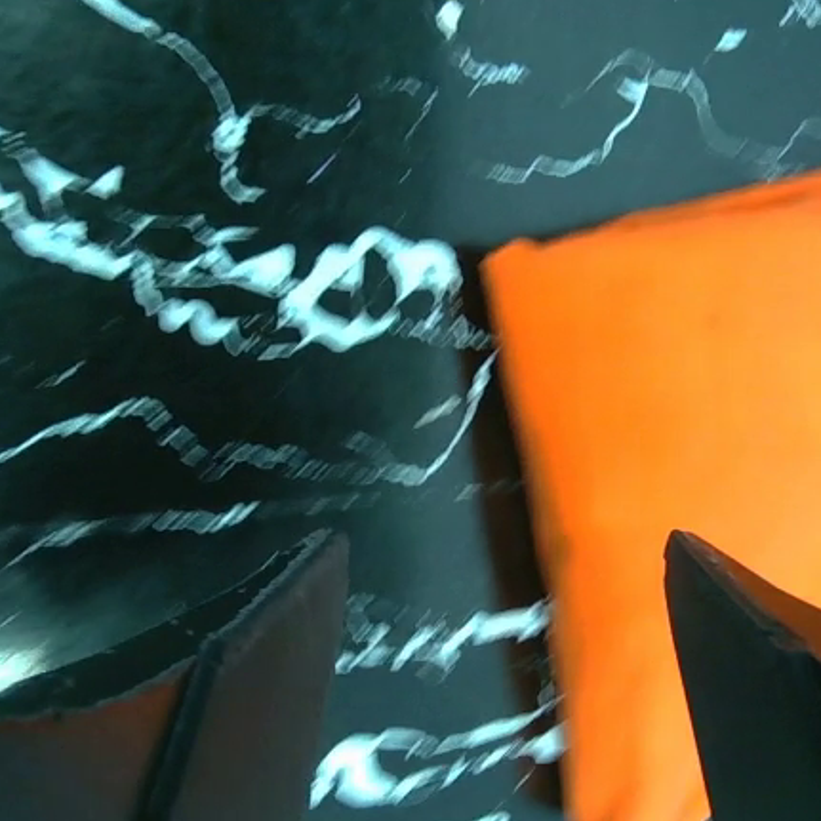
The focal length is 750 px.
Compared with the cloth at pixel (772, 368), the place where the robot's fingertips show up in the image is lower.
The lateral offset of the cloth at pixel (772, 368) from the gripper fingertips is 8 centimetres to the right.
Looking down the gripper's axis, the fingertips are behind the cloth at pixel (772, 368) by 7 centimetres.
